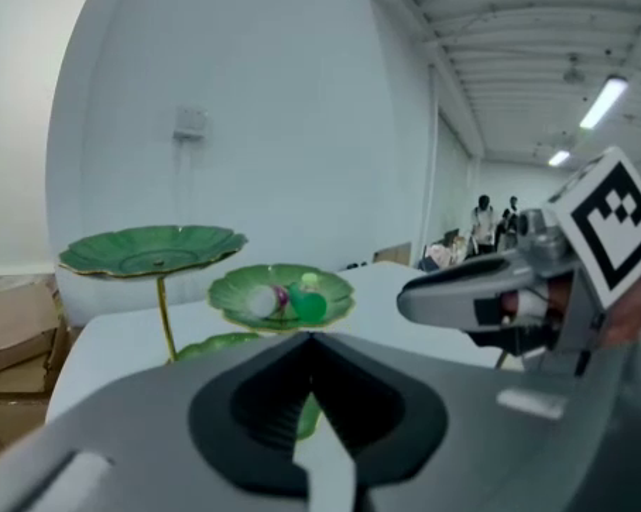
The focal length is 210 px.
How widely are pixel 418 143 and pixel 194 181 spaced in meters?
1.677

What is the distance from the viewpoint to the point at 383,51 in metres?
0.942

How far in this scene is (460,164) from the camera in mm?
3464

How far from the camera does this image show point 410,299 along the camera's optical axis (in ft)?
0.496

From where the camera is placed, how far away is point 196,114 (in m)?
0.442

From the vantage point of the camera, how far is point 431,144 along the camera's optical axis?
66.59 inches

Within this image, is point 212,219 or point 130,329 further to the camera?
point 212,219

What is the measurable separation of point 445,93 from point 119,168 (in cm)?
305.7

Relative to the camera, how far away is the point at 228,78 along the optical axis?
0.477m

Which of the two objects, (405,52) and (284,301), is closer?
(284,301)

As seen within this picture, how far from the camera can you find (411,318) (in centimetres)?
15.3

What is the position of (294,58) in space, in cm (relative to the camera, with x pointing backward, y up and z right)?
(-59.6, 73.5, -8.7)

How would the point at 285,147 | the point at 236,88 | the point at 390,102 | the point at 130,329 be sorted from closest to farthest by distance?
the point at 130,329 < the point at 236,88 < the point at 285,147 < the point at 390,102

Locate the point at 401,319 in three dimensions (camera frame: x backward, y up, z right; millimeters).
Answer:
(-563, -175, 220)

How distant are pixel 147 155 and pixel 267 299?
518 mm

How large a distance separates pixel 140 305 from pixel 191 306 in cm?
16.6

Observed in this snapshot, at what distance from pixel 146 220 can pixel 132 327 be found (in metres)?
0.275

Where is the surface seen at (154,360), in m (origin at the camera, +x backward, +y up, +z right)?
(-0.321, -0.207, -0.305)

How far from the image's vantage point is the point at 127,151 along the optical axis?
0.371 metres

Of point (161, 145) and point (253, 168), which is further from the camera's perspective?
point (253, 168)

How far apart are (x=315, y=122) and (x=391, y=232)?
948mm

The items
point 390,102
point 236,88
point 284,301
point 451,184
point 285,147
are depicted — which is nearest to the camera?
point 284,301

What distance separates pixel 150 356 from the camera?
12.89 inches
